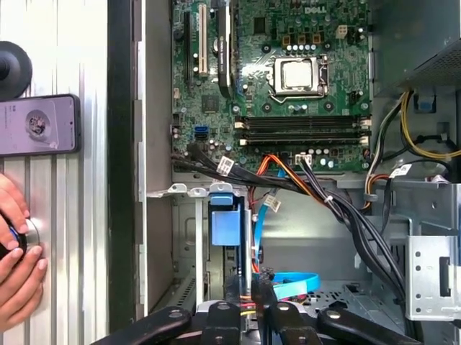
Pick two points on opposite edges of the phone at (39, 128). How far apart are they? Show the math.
Actual size ≈ 7.7 cm
Opposite edges: (38, 97), (41, 154)
Size in the image = √((41 − 38)² + (154 − 97)²) = 57 px
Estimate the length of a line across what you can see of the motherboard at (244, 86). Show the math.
Actual size ≈ 24.3 cm
Opposite edges: (173, 86), (368, 86)
Size in the image = 368 − 173 = 195 px
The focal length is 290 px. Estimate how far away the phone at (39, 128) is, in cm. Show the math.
Depth = focal length × actual size / size in the image = 290 × 7.7 / 57 = 39.2 cm
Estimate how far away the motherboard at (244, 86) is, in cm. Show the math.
Depth = focal length × actual size / size in the image = 290 × 24.3 / 195 = 36.1 cm
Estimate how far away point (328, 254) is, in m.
0.365
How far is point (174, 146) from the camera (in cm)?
36.0
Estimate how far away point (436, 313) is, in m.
0.201
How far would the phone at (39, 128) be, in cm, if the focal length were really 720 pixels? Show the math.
Depth = focal length × actual size / size in the image = 720 × 7.7 / 57 = 97.3 cm
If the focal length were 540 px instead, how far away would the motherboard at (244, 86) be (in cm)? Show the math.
Depth = focal length × actual size / size in the image = 540 × 24.3 / 195 = 67.3 cm
